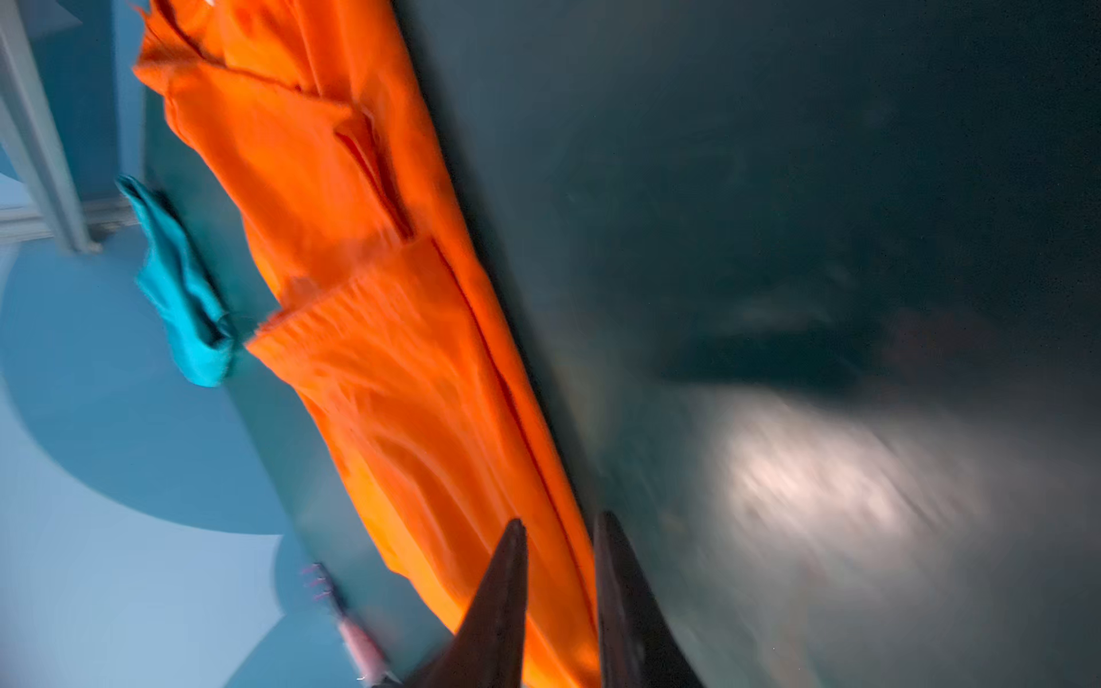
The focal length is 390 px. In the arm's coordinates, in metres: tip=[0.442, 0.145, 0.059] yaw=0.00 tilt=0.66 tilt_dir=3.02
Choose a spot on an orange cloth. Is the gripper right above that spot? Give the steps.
Orange cloth: pixel (284, 82)
Spot straight below the gripper: (623, 449)
Offset right in the picture: about -0.159 m
Offset up in the picture: about 0.109 m
Picture right, in the arm's axes = (cos(yaw), sin(yaw)) = (cos(0.00), sin(0.00)) = (1.000, 0.000)
Picture up, in the arm's axes = (-sin(yaw), cos(yaw)) = (0.000, 1.000)
Move = offset right * picture right + offset up * picture up = -0.159 * (1.000, 0.000) + 0.109 * (0.000, 1.000) = (-0.159, 0.109) m
New position = tip + move = (0.442, 0.145) + (-0.159, 0.109) = (0.283, 0.254) m
Distance to move = sqrt((-0.159)^2 + 0.109^2) = 0.193 m
Lined up (within 0.02 m)? 0.193 >= 0.02, so no
